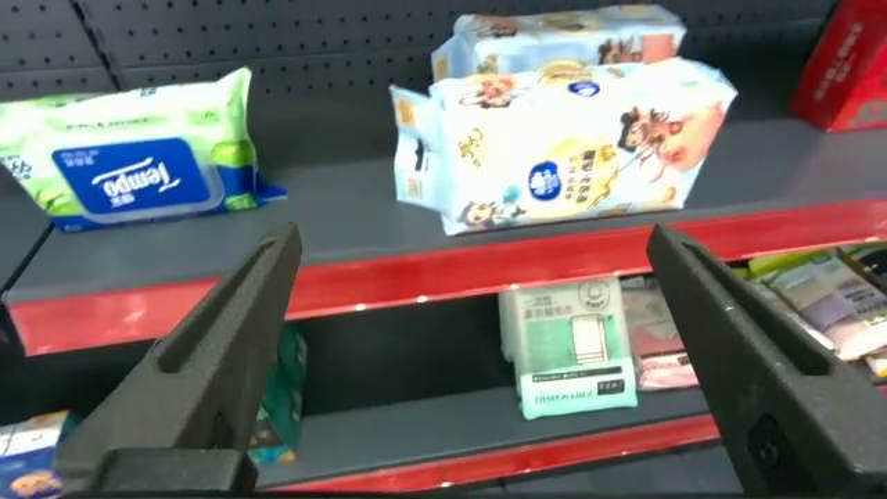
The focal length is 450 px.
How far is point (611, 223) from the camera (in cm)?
36.3
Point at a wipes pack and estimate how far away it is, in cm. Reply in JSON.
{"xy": [140, 154], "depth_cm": 33.3}
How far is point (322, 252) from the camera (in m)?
0.34
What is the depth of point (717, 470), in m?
0.96
